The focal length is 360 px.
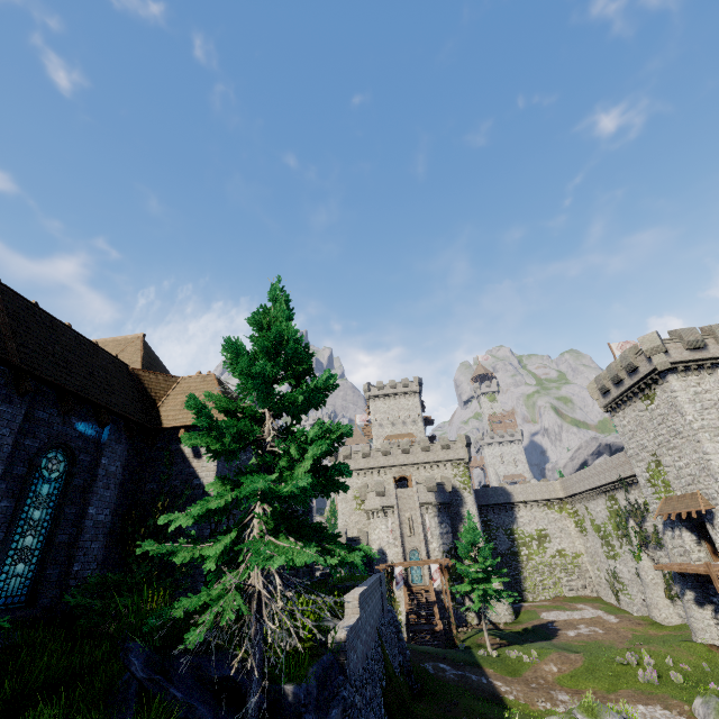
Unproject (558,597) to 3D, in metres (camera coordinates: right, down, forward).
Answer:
(27.91, 33.25, 50.31)

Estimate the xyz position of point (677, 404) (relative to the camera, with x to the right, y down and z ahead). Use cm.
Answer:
(2528, 361, 2853)

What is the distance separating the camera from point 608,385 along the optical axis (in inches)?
1422

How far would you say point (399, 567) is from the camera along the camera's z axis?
36625mm

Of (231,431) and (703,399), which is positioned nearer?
(231,431)

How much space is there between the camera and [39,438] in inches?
385

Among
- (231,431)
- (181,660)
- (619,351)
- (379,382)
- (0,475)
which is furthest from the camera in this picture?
(379,382)

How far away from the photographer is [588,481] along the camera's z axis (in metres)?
48.6

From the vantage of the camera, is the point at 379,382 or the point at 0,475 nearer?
the point at 0,475

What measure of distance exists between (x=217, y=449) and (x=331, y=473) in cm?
304

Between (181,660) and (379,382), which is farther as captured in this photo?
(379,382)

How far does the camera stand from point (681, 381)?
2870cm

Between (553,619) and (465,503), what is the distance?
50.1 ft

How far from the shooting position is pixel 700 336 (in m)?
29.2

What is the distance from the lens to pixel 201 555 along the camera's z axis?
7652mm

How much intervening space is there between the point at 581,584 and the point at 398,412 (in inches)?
1463

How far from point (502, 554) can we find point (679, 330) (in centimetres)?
4066

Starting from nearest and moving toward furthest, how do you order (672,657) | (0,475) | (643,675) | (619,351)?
(0,475) < (643,675) < (672,657) < (619,351)

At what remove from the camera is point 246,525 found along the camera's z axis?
27.0 feet

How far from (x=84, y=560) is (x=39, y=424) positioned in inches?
164

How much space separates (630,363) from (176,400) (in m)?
36.1

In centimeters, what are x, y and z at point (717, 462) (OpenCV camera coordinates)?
(2572, 739, 2584)

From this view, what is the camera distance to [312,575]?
2234 cm
